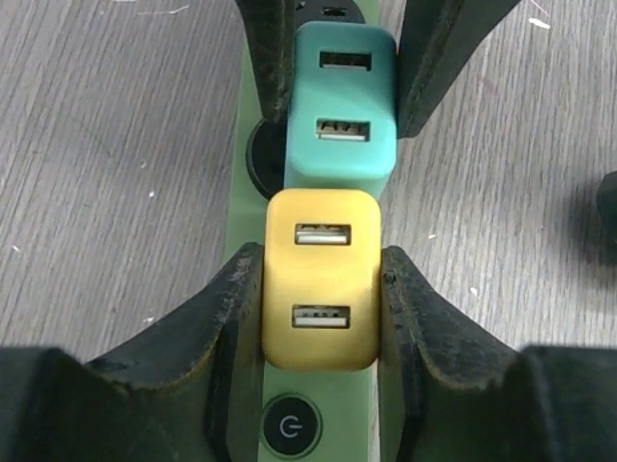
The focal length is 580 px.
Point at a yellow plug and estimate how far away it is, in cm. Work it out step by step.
Location: (321, 221)
Opposite edges: (319, 369), (323, 190)
Span in the image = √((323 - 319)² + (369 - 190)²) = 179 px
True span ≈ 3.9 cm
Distance = focal length · true span / span in the image = 580 · 3.9 / 179 = 12.6 cm
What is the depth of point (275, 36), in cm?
10.8
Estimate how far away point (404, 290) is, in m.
0.11
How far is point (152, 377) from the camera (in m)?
0.07
